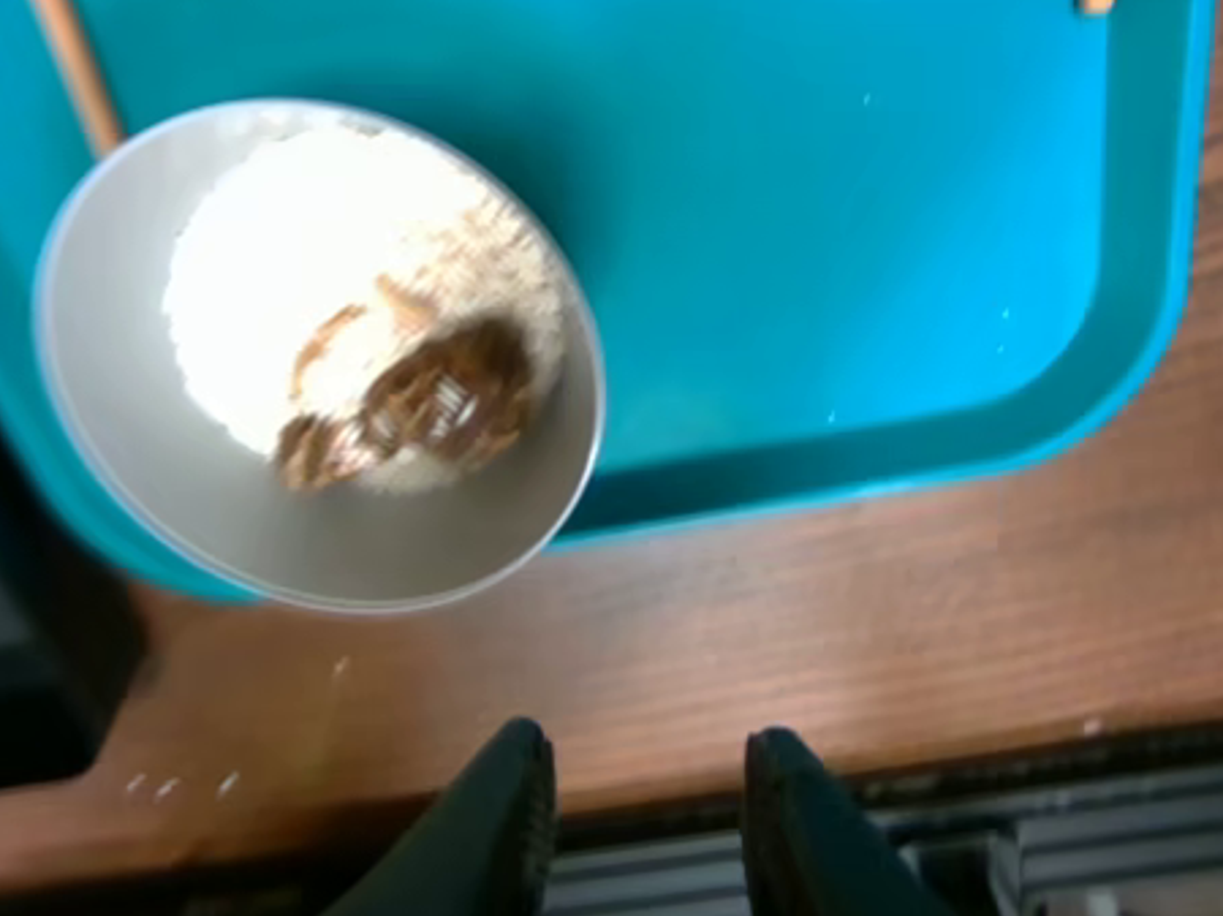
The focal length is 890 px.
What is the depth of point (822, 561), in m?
0.270
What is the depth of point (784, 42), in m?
0.198
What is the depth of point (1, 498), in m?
0.231
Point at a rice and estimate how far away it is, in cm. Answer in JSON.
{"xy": [351, 221], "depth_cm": 20.2}
